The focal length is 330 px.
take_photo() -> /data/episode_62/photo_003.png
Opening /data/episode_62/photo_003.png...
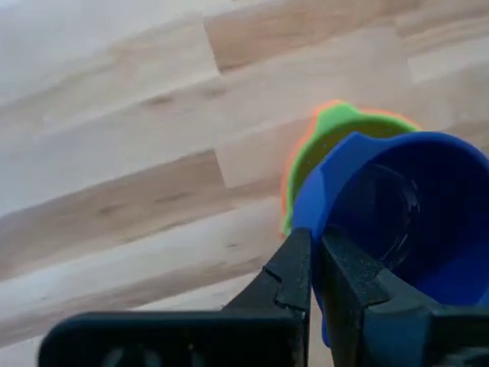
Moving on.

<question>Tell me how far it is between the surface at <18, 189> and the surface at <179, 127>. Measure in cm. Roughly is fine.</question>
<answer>12 centimeters</answer>
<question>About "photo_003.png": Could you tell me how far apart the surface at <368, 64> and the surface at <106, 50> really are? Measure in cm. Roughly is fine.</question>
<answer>18 centimeters</answer>
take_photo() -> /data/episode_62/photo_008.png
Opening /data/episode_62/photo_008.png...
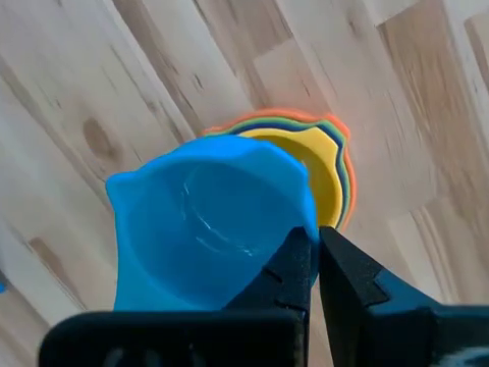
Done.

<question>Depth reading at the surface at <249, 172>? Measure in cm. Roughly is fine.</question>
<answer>11 centimeters</answer>
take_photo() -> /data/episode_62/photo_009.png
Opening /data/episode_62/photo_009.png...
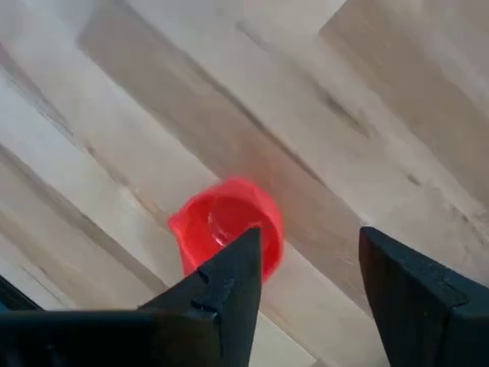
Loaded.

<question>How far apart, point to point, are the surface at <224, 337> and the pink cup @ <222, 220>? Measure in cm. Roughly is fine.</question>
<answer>14 centimeters</answer>
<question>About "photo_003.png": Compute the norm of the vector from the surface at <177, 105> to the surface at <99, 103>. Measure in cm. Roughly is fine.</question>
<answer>5 centimeters</answer>
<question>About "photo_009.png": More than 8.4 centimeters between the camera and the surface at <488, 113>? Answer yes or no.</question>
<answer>yes</answer>
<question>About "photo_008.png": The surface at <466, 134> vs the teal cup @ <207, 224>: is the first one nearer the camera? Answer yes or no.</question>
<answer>no</answer>
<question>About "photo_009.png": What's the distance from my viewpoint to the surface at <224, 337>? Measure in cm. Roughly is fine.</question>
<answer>6 centimeters</answer>
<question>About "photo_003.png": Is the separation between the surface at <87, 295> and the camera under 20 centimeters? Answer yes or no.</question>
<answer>no</answer>
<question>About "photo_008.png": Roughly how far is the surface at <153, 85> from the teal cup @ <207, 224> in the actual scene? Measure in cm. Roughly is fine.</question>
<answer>13 centimeters</answer>
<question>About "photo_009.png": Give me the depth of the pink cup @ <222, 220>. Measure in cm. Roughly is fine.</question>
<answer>20 centimeters</answer>
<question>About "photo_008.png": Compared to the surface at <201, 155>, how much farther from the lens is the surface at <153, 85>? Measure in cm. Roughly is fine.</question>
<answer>12 centimeters</answer>
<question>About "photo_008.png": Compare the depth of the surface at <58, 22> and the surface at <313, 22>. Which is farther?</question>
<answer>the surface at <58, 22></answer>
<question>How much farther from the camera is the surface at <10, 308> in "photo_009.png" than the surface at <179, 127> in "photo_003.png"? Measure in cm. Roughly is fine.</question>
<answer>5 centimeters</answer>
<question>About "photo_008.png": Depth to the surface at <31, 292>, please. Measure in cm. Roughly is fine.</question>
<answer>31 centimeters</answer>
